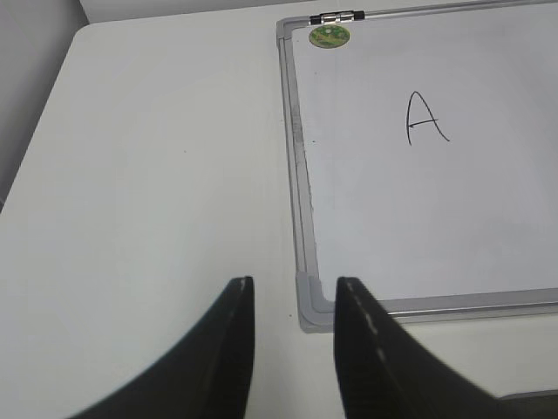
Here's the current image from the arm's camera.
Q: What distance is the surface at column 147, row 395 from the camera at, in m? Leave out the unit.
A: 0.066
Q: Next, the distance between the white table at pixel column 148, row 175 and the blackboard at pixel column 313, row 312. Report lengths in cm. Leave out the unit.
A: 23.6
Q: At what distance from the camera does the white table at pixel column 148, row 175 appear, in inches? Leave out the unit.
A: 18.4
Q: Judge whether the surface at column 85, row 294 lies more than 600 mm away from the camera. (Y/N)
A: N
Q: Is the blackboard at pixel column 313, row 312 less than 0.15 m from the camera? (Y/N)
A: N
